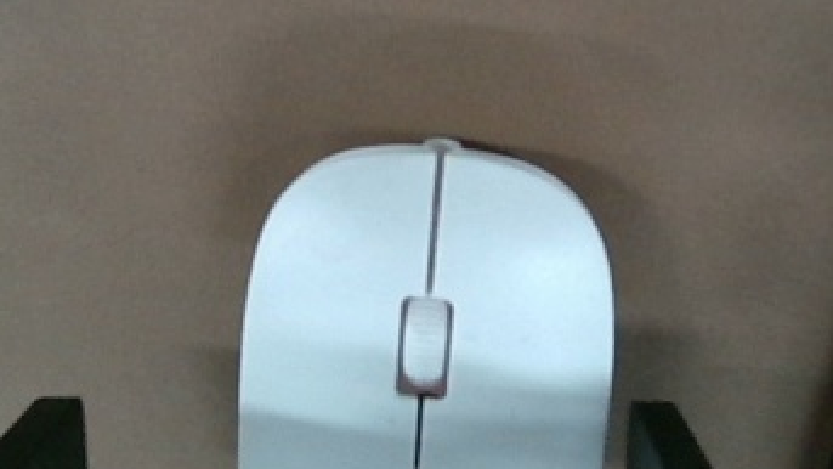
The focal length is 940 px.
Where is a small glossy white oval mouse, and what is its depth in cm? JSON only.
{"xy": [426, 336], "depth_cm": 13.5}
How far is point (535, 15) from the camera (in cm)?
14.1
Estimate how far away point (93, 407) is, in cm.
16.8
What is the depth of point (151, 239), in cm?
15.7
